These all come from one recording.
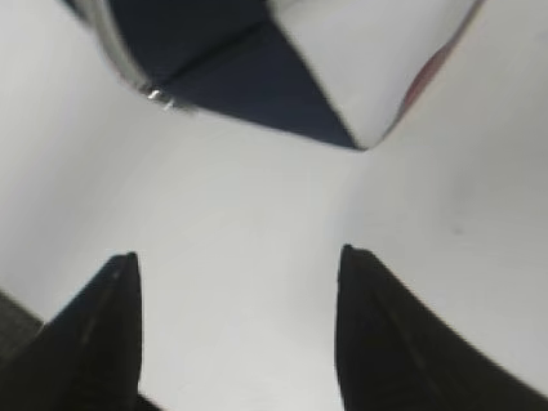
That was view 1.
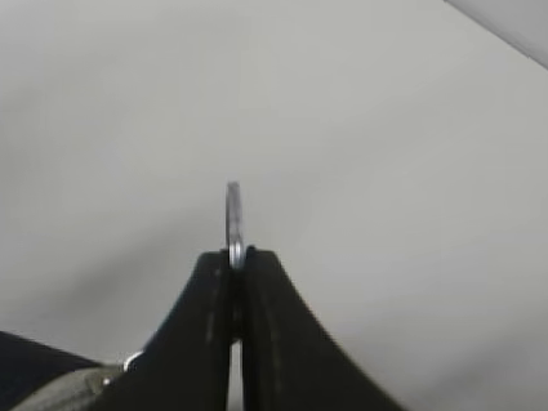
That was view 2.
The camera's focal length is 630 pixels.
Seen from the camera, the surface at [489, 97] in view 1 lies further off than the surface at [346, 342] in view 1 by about 18.9 cm.
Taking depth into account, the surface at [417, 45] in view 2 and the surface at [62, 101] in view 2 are 25.1 cm apart.
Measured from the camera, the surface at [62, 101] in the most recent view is 45.1 cm away.
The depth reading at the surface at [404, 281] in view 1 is 29.6 cm.
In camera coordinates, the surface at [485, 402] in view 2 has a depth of 28.3 cm.
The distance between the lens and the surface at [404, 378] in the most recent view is 29.6 cm.
